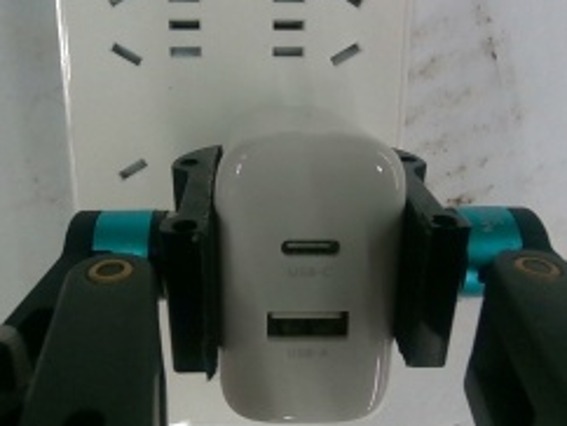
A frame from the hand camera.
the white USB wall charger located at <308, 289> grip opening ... 1.3 inches.
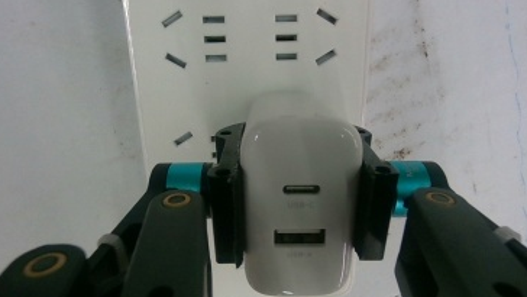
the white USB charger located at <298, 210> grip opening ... 1.2 inches.
